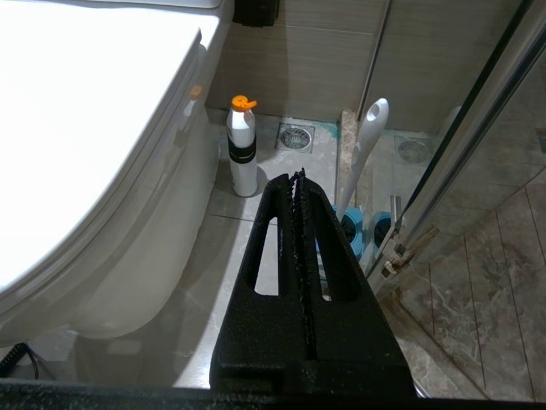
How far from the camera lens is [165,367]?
659 mm

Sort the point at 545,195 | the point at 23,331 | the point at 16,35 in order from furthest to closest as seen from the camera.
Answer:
the point at 545,195 > the point at 16,35 > the point at 23,331

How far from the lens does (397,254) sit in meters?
0.458

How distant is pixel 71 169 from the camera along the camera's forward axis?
36.3 centimetres

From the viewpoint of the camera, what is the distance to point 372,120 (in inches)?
16.69

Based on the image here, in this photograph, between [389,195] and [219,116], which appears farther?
[219,116]

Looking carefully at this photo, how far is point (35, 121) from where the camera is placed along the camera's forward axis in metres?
0.401

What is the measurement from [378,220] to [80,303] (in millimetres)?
404

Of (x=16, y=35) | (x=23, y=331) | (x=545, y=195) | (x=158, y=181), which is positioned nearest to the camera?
(x=23, y=331)

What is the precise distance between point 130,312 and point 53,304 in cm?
30.2

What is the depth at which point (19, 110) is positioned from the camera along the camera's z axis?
0.411 m

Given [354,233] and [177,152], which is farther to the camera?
[354,233]

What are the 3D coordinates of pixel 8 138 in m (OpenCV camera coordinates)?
(-0.293, -0.074, 0.387)

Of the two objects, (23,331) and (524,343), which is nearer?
(23,331)

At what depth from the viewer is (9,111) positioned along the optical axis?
411 millimetres

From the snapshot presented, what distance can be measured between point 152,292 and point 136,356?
12.4cm

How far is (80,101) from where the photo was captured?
419 mm

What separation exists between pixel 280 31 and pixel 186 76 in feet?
1.432

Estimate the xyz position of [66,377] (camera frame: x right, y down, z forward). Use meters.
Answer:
(-0.379, 0.315, 0.643)

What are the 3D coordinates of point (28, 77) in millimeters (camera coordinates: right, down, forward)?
(-311, -162, 445)

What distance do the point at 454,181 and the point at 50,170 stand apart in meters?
0.389

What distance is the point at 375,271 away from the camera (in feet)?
1.747

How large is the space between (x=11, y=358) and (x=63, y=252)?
0.497 meters
